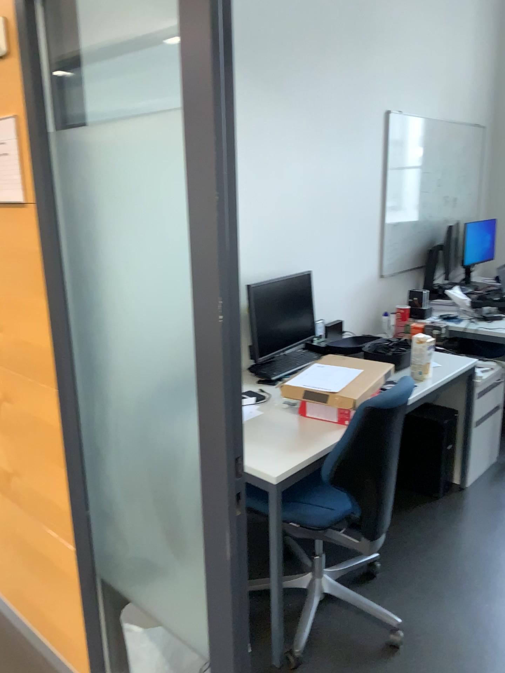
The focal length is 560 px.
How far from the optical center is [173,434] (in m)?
1.15

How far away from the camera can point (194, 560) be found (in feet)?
4.01

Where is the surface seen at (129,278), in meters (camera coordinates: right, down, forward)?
(-0.27, -0.11, 1.23)

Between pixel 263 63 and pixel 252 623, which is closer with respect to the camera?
pixel 252 623

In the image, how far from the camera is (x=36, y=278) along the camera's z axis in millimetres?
1625

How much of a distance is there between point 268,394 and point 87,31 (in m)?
1.44

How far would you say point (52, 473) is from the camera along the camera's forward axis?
69.7 inches

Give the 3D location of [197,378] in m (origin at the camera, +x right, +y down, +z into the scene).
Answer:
(-0.10, 0.09, 1.06)

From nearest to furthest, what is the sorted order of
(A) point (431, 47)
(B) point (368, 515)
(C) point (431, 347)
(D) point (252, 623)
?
1. (B) point (368, 515)
2. (D) point (252, 623)
3. (C) point (431, 347)
4. (A) point (431, 47)

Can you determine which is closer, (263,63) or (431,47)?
(263,63)

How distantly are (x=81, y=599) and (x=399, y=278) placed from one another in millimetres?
2943

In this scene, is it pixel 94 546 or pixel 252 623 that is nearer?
pixel 94 546

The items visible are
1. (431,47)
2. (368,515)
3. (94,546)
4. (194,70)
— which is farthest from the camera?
(431,47)

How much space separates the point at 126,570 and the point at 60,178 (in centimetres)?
104

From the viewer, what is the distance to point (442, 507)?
2.87m

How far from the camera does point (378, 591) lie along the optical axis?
2.25m

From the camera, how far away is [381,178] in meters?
3.50

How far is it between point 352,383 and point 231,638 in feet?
3.48

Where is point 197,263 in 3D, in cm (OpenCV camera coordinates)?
(-10, -12, 100)

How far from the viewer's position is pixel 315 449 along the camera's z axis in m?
1.90

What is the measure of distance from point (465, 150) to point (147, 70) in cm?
297

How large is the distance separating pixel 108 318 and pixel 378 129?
2710 millimetres

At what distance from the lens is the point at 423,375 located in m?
2.19
